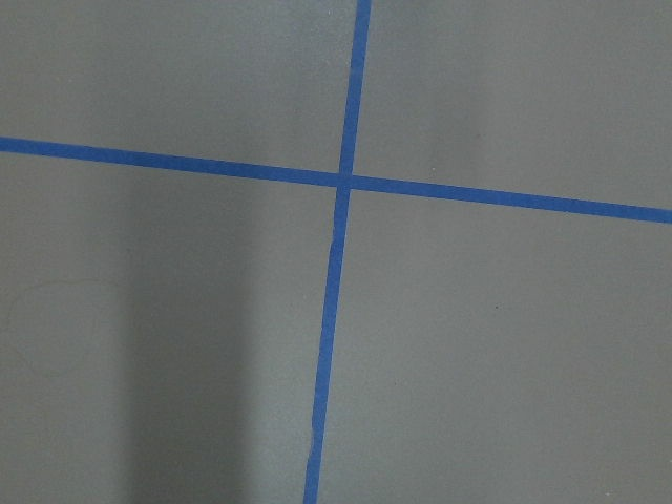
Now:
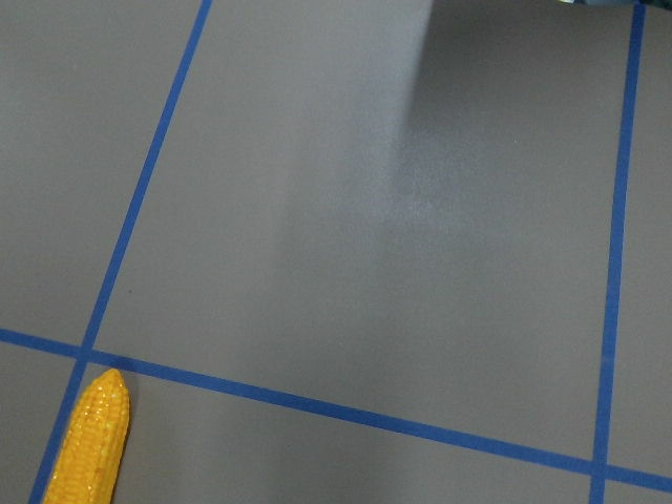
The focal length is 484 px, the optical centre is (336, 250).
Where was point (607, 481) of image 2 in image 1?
[352, 190]
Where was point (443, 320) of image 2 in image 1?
[183, 44]
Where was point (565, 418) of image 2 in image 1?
[312, 135]
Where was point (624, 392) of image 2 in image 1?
[371, 104]
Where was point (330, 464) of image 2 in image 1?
[77, 204]
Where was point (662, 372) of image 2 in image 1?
[410, 81]
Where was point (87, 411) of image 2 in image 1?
out of view
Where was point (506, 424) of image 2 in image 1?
[254, 147]
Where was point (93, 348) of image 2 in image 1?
out of view
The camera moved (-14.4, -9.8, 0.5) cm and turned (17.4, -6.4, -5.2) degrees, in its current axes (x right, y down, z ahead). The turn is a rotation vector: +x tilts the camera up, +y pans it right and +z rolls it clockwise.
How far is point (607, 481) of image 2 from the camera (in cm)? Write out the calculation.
In image 1: (352, 190)
Lens distortion: small
With the camera's turn undone = (352, 190) rotated by (-17.4, 6.4, 5.2) degrees = (406, 343)
Shift in x = 406 − 607 = -201 px
Pixels from centre = 406 − 336 = 70 px
Depth = (focal length × move right − pixels from centre × move ahead) ÷ shift = (484 × (-14.4) − 70 × 0.5) ÷ (-201) = (-6969.6 − 35) ÷ (-201) = -7004.6 ÷ (-201) = 34.8 cm
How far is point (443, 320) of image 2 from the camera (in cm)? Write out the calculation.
In image 1: (183, 44)
Lens distortion: small
With the camera's turn undone = (183, 44) rotated by (-17.4, 6.4, 5.2) degrees = (261, 196)
Shift in x = 261 − 443 = -182 px
Pixels from centre = 261 − 336 = -75 px
Depth = (focal length × move right − pixels from centre × move ahead) ÷ shift = (484 × (-14.4) − (-75) × 0.5) ÷ (-182) = (-6969.6 − (-37.5)) ÷ (-182) = -6932.1 ÷ (-182) = 38.1 cm
